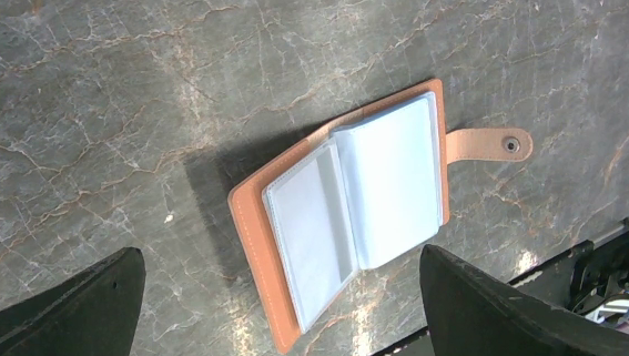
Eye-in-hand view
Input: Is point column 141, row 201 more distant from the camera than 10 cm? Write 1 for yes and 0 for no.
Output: 1
